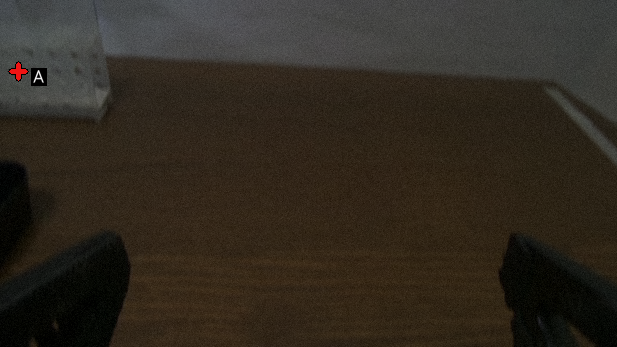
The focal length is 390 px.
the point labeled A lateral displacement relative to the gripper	30.7 cm left
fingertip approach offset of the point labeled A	30.0 cm
